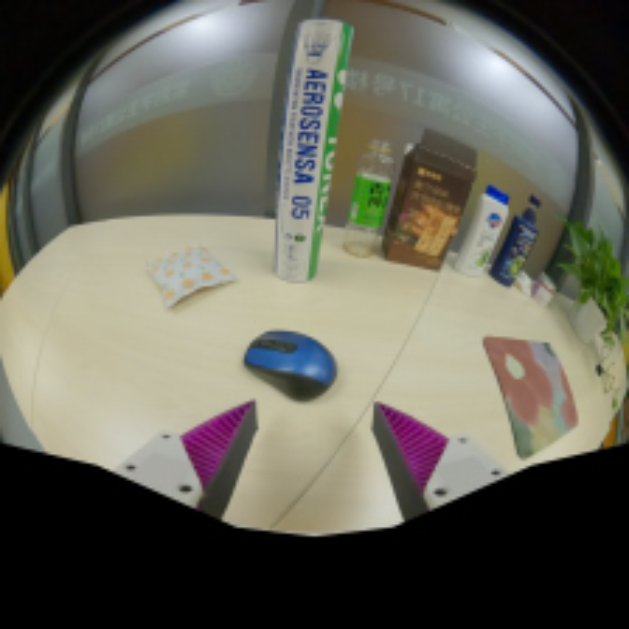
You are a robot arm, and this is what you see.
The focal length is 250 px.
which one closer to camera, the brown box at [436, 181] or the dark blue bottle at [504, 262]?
The brown box is closer.

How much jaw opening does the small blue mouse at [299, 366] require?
That'd be about 0.053 m.

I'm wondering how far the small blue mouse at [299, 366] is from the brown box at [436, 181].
I get 0.347 m.

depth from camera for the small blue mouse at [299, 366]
The camera is 0.214 m from the small blue mouse at [299, 366].

